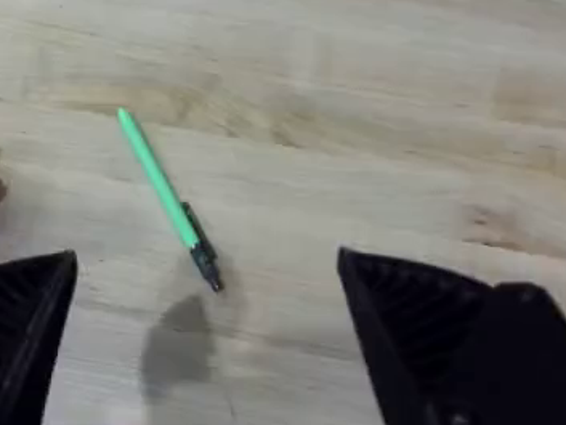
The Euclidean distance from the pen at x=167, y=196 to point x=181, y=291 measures 6.4 cm.
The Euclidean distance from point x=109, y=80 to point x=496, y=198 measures 28.1 cm.
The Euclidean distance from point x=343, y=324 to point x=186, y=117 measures 17.8 cm.
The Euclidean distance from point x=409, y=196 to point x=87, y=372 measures 24.4 cm.
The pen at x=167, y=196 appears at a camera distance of 39.0 cm.
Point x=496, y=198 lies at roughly 41.8 cm from the camera.
